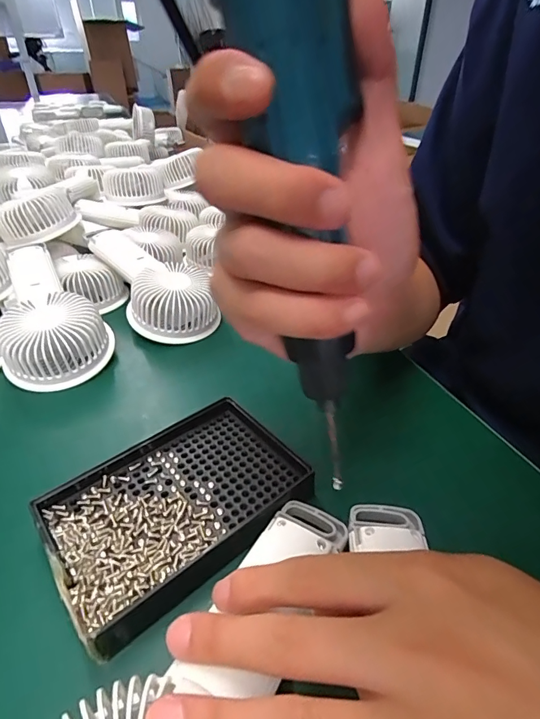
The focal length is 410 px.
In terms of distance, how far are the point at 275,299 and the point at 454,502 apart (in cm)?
22.8

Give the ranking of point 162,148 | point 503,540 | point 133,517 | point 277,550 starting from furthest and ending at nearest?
point 162,148
point 503,540
point 133,517
point 277,550

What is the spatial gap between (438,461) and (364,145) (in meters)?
0.235

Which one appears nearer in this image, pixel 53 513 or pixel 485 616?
pixel 485 616

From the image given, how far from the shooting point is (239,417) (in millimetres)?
295

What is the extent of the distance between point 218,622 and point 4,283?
391 millimetres

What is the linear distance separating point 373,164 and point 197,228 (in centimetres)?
40.8

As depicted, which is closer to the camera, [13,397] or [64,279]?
[13,397]

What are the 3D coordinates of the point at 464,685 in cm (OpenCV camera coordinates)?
(5.7, 9.5, 12.0)

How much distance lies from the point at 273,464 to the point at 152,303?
203 millimetres

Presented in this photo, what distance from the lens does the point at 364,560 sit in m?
0.158

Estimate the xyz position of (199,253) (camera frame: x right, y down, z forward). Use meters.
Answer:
(-0.087, -0.130, 0.507)

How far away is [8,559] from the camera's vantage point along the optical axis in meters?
0.313

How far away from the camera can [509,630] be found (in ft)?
0.425

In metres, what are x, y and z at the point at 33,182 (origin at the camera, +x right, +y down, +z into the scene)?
(-0.336, -0.252, 0.586)

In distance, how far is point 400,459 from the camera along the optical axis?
31.3 cm

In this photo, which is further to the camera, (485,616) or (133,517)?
(133,517)

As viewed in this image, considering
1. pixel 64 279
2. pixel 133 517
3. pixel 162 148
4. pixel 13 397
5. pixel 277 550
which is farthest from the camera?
pixel 162 148

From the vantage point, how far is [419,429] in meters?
0.317

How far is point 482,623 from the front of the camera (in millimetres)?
131

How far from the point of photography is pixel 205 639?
0.156 m

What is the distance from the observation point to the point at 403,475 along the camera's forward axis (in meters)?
0.308

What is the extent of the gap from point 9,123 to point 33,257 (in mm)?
2365
